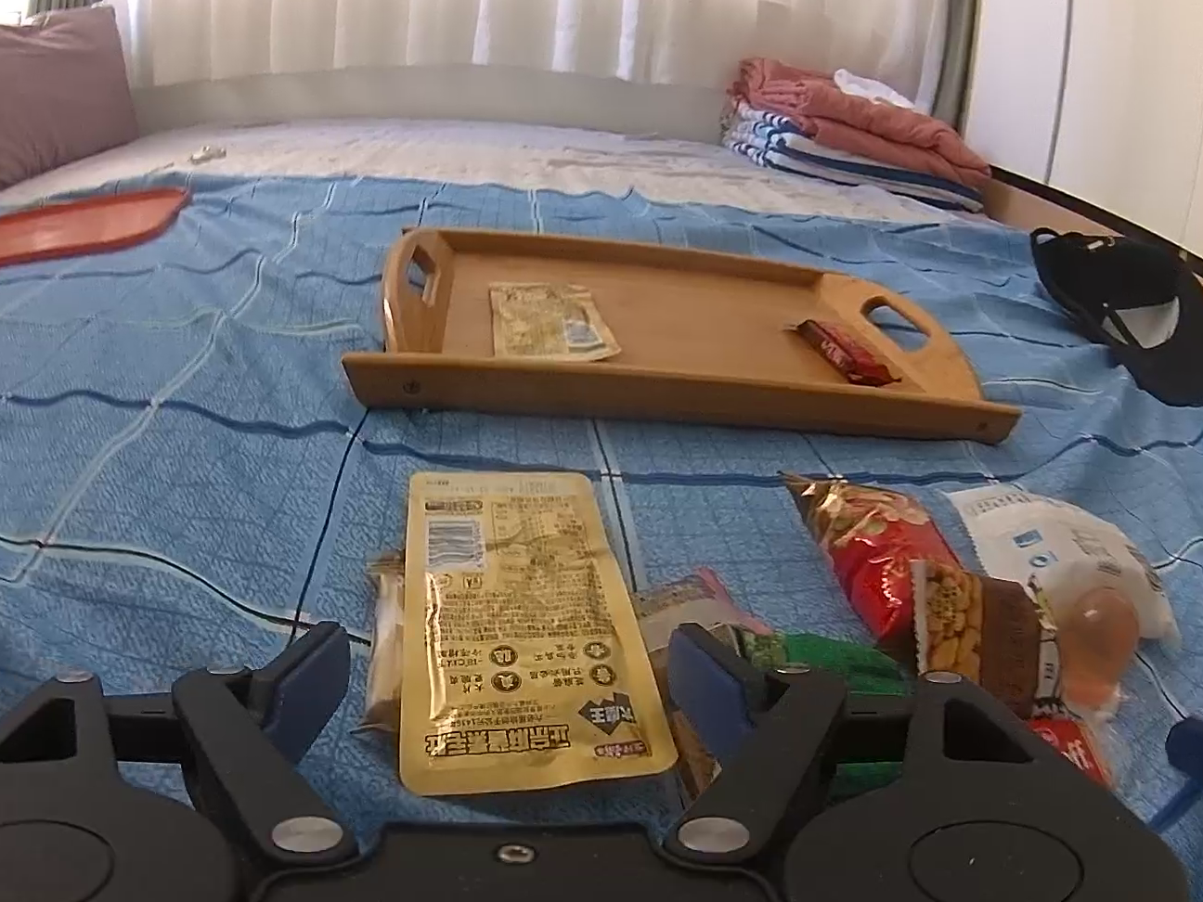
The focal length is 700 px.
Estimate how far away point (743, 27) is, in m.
1.409
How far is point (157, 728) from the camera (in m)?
0.084
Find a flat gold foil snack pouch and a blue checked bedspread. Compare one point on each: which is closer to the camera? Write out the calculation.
Flat gold foil snack pouch: at (521, 627), depth: about 18.0 cm
Blue checked bedspread: at (55, 457), depth: about 25.0 cm
Depths: 18.0 < 25.0
Closer to the camera: flat gold foil snack pouch
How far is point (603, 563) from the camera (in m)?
0.205
